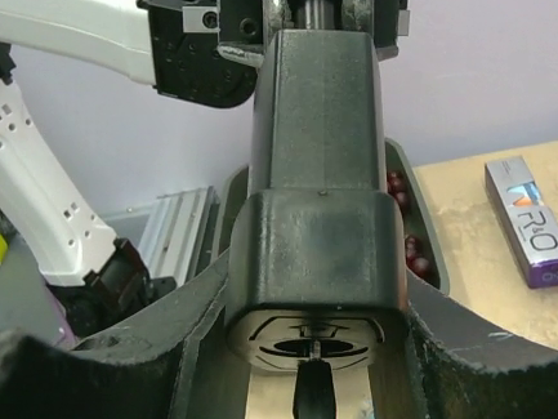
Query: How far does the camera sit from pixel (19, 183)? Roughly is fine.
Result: Its depth is about 44cm.
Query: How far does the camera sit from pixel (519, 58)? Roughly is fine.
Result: Its depth is about 67cm.
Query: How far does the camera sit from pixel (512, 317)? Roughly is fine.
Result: Its depth is about 51cm.
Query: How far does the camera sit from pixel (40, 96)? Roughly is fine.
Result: Its depth is about 74cm.
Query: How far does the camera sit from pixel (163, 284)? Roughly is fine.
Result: Its depth is about 67cm.
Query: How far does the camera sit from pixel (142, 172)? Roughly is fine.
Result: Its depth is about 82cm.
